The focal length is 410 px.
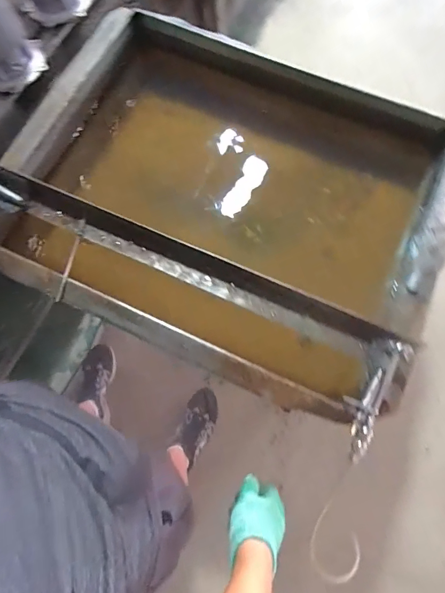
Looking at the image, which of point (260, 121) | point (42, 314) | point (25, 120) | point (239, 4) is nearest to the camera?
point (25, 120)

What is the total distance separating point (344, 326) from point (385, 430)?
79.1cm

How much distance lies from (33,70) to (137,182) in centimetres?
34.9

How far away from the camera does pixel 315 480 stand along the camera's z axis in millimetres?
1269

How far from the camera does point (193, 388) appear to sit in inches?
54.99

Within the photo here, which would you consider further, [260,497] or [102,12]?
[102,12]

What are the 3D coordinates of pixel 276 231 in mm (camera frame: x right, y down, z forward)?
(119, -149, 868)

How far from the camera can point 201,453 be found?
1363 mm

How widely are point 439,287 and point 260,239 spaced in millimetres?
939

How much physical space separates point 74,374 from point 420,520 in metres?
1.21

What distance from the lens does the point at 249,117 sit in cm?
96.3

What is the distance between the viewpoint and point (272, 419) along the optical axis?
1.36m

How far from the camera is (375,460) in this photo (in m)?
1.25

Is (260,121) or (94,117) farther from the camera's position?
(260,121)

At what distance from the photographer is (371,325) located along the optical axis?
23.82 inches

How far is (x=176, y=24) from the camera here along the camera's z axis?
2.636ft

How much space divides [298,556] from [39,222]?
110.0cm

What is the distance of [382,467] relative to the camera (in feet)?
4.04

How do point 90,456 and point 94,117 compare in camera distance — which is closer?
point 90,456

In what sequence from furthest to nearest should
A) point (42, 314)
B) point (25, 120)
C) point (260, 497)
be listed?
point (42, 314), point (25, 120), point (260, 497)

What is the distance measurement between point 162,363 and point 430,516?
97.8 cm

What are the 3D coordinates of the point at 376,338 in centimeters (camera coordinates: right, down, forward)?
(23.2, 5.7, 61.1)

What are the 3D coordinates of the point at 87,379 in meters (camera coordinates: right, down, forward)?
(-0.440, 0.256, 1.416)
